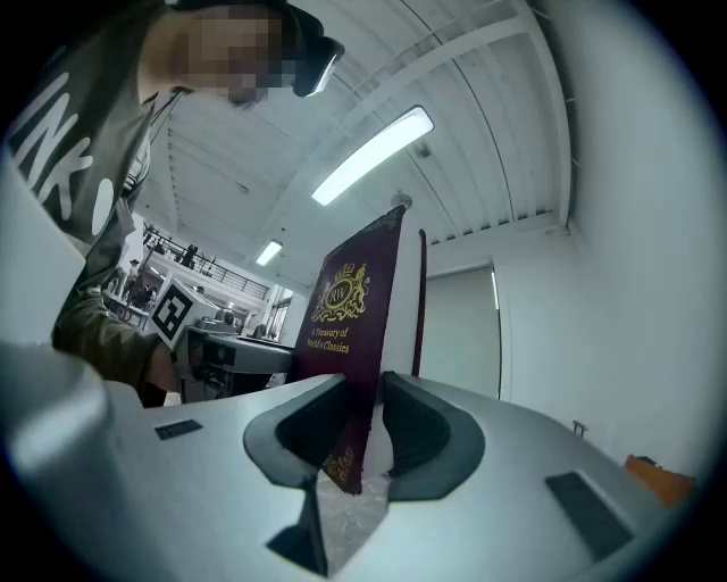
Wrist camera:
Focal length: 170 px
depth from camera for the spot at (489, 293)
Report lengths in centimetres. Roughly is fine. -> Roughly 151 cm.
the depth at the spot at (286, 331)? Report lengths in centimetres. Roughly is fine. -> Close to 316 cm.
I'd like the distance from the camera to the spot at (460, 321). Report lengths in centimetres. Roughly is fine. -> Maybe 165 cm.
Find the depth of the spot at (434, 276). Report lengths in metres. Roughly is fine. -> Looks like 2.03 m.
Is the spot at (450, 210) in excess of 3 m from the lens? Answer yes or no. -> No
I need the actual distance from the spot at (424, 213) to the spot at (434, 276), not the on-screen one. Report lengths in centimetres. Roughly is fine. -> Estimated: 77 cm.
